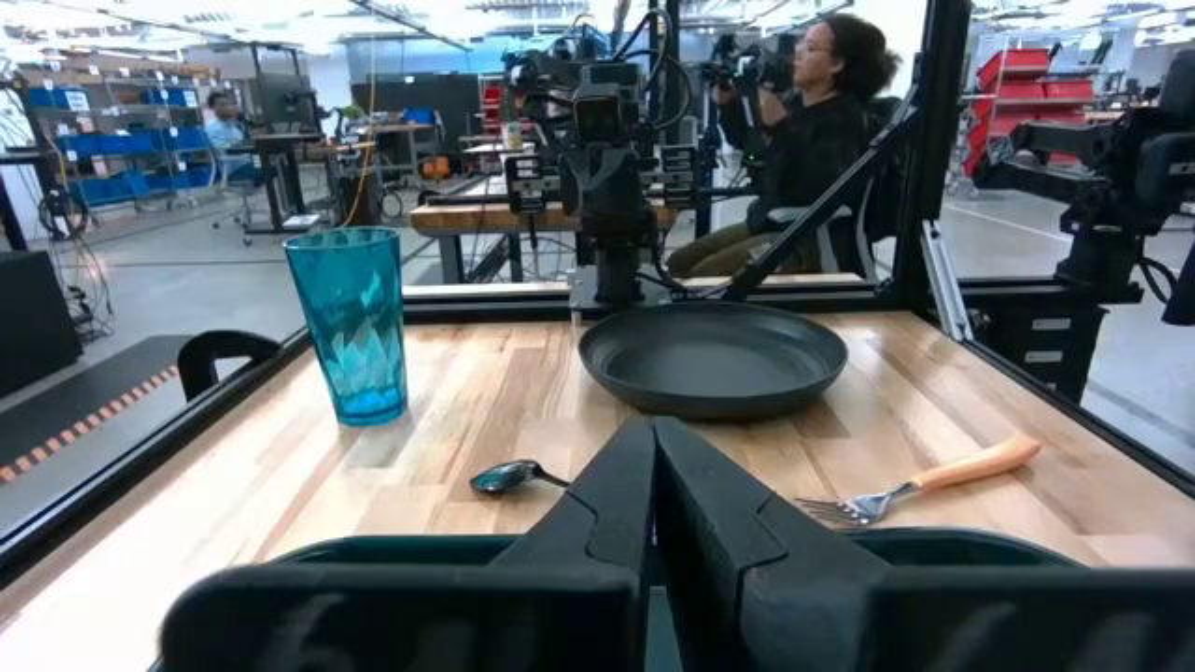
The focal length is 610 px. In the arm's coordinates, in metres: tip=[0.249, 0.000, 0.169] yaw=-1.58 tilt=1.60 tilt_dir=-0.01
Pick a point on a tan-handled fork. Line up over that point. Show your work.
Tan-handled fork: at (856, 512)
Spot straight below the gripper: below the image
Gap right in the image ≈ 0.144 m
Gap up in the image ≈ 0.233 m
Image right, in the arm's axes = (cos(yaw), sin(yaw)) = (cos(-1.58), sin(-1.58)) = (-0.009, -1.000)
Image up, in the arm's axes = (-sin(yaw), cos(yaw)) = (1.000, -0.009)
Move = gap right × image right + gap up × image up = 0.144 × (-0.009, -1.000) + 0.233 × (1.000, -0.009) = (0.232, -0.146) m
New position = tip + move = (0.249, 0.000) + (0.232, -0.146) = (0.481, -0.146) m
Length of the move = √(0.232² + (-0.146)²) = 0.274 m
Lined up already (within 0.02 m)? 0.274 ≥ 0.02, so no
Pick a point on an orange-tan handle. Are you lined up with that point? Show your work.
Orange-tan handle: at (1011, 454)
Spot straight below the gripper: below the image
Gap right in the image ≈ 0.274 m
Gap up in the image ≈ 0.284 m
Image right, in the arm's axes = (cos(yaw), sin(yaw)) = (cos(-1.58), sin(-1.58)) = (-0.009, -1.000)
Image up, in the arm's axes = (-sin(yaw), cos(yaw)) = (1.000, -0.009)
Move = gap right × image right + gap up × image up = 0.274 × (-0.009, -1.000) + 0.284 × (1.000, -0.009) = (0.282, -0.277) m
New position = tip + move = (0.249, 0.000) + (0.282, -0.277) = (0.531, -0.277) m
Length of the move = √(0.282² + (-0.277)²) = 0.395 m
Lined up (within 0.02 m)? 0.395 ≥ 0.02, so no
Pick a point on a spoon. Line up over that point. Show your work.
Spoon: at (508, 475)
Spot straight below the gripper: below the image
Gap right in the image ≈ -0.084 m
Gap up in the image ≈ 0.273 m
Image right, in the arm's axes = (cos(yaw), sin(yaw)) = (cos(-1.58), sin(-1.58)) = (-0.009, -1.000)
Image up, in the arm's axes = (-sin(yaw), cos(yaw)) = (1.000, -0.009)
Move = gap right × image right + gap up × image up = -0.084 × (-0.009, -1.000) + 0.273 × (1.000, -0.009) = (0.274, 0.082) m
New position = tip + move = (0.249, 0.000) + (0.274, 0.082) = (0.523, 0.082) m
Length of the move = √(0.274² + 0.082²) = 0.286 m
Lined up already (within 0.02 m)? 0.286 ≥ 0.02, so no
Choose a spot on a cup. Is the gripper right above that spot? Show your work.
Cup: at (346, 260)
Spot straight below the gripper: below the image
Gap right in the image ≈ -0.214 m
Gap up in the image ≈ 0.372 m
Image right, in the arm's axes = (cos(yaw), sin(yaw)) = (cos(-1.58), sin(-1.58)) = (-0.009, -1.000)
Image up, in the arm's axes = (-sin(yaw), cos(yaw)) = (1.000, -0.009)
Move = gap right × image right + gap up × image up = -0.214 × (-0.009, -1.000) + 0.372 × (1.000, -0.009) = (0.374, 0.211) m
New position = tip + move = (0.249, 0.000) + (0.374, 0.211) = (0.623, 0.211) m
Length of the move = √(0.374² + 0.211²) = 0.429 m
Lined up (within 0.02 m)? 0.429 ≥ 0.02, so no
